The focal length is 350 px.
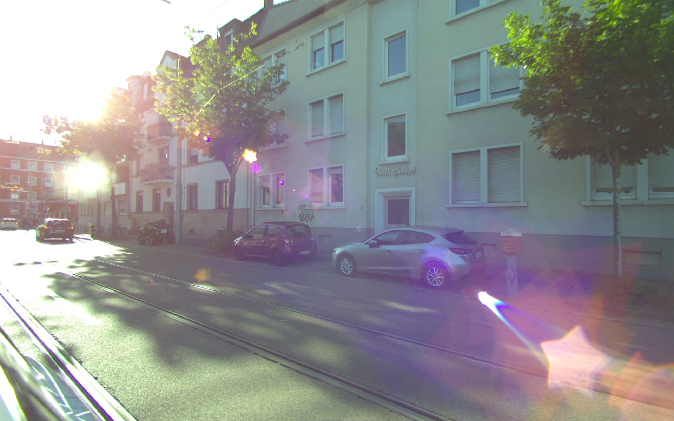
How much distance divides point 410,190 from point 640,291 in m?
7.55

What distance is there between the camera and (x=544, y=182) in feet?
32.8

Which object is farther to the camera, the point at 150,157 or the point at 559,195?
the point at 150,157

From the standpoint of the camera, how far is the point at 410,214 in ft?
43.9

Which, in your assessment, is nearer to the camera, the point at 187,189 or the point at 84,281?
the point at 84,281

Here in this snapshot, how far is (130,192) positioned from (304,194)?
72.0 ft

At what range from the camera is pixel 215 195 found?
21.7 meters

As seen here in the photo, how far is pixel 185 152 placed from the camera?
2438cm

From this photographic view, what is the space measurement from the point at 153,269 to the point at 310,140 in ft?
29.0

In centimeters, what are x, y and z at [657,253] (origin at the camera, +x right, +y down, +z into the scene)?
(791, 105, 850)

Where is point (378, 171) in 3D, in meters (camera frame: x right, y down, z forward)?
(1.87, -1.48, 13.99)

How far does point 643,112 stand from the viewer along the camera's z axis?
6.51 metres

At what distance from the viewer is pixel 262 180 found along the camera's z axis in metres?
18.8

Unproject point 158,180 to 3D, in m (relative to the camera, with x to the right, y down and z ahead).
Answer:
(-12.40, -1.98, 25.12)

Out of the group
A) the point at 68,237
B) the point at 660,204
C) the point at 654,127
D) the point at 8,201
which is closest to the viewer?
the point at 654,127

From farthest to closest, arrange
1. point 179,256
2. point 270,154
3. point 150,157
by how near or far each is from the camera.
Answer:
point 150,157, point 270,154, point 179,256

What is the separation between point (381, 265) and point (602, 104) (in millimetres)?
5648

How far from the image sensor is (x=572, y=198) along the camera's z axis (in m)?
9.55

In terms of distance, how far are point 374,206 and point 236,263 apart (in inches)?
228

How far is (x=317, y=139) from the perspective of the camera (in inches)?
624

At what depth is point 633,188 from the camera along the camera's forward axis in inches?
351

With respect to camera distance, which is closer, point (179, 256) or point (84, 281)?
point (84, 281)

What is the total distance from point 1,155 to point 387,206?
3953 inches
